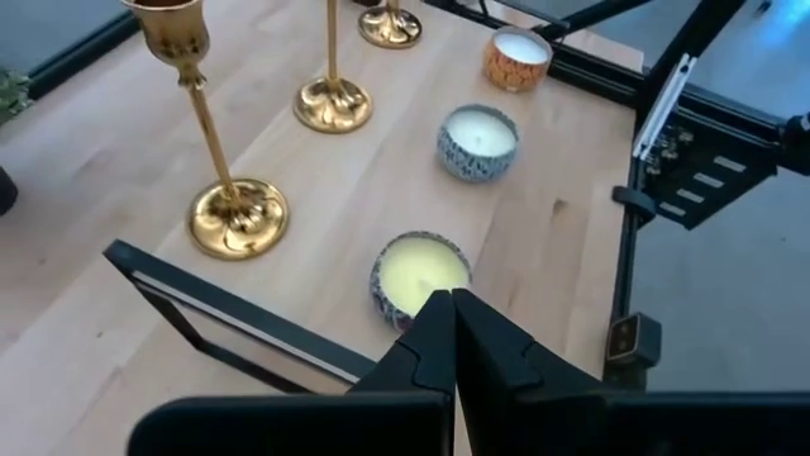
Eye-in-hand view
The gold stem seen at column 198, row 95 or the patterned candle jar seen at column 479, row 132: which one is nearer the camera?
The gold stem.
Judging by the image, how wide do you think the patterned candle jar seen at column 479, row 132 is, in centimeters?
6.0 cm.
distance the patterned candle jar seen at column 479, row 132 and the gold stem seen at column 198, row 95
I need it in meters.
0.207 m.
